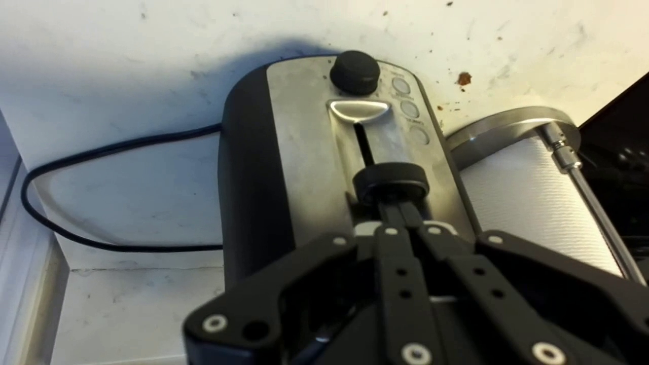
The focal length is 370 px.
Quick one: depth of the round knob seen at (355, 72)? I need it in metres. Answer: About 0.21m.
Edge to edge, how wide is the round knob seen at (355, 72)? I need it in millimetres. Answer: Maybe 27mm.
